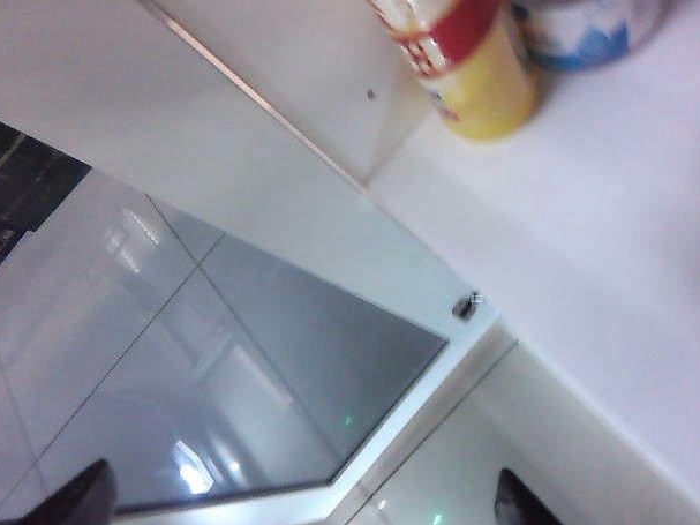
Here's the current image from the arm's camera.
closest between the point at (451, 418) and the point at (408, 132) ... The point at (408, 132).
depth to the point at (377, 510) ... 81.9 cm.
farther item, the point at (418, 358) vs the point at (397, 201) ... The point at (418, 358).
